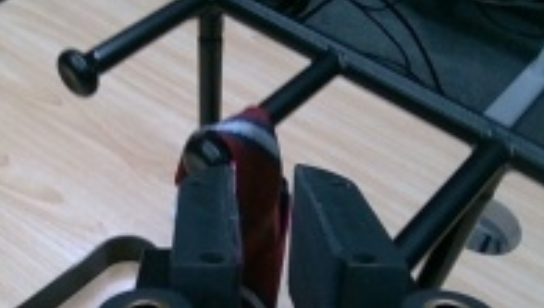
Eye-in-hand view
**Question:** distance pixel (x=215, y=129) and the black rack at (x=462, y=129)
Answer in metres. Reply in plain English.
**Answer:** The Euclidean distance from pixel (x=215, y=129) to the black rack at (x=462, y=129) measures 0.060 m.

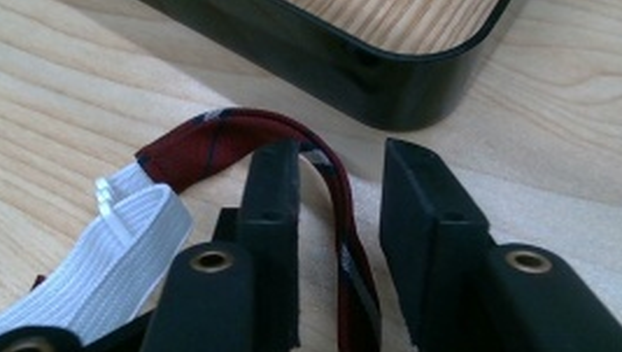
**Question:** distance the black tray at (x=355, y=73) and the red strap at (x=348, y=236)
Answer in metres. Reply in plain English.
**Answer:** The Euclidean distance from the black tray at (x=355, y=73) to the red strap at (x=348, y=236) measures 0.036 m.

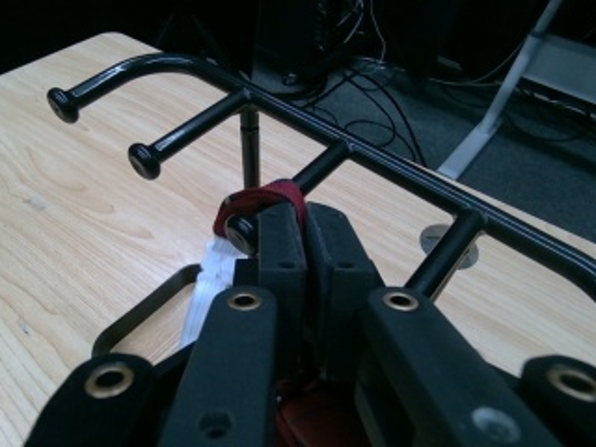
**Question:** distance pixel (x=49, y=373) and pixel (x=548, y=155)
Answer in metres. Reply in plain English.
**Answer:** The Euclidean distance from pixel (x=49, y=373) to pixel (x=548, y=155) measures 1.702 m.

